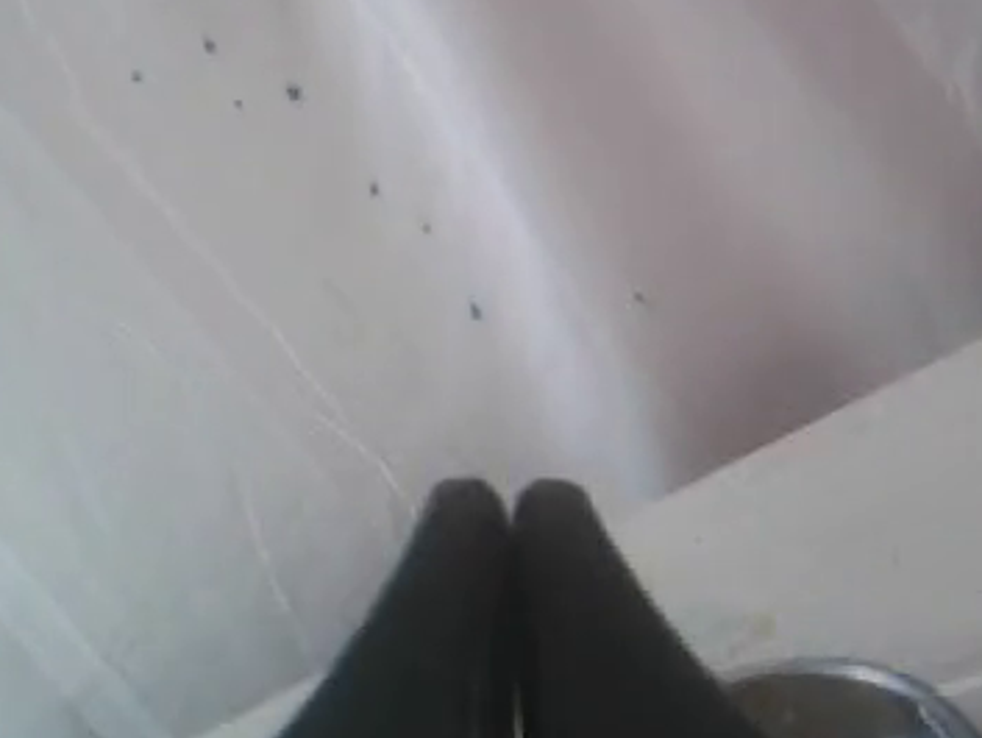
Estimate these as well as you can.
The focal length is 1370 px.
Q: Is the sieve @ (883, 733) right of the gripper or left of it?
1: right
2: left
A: 1: right
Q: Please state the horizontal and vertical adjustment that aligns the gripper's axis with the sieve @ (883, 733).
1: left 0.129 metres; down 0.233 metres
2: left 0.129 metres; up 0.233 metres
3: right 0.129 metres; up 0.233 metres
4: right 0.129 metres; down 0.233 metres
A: 4: right 0.129 metres; down 0.233 metres
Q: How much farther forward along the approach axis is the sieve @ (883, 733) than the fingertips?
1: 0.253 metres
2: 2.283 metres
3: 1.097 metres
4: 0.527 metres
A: 1: 0.253 metres
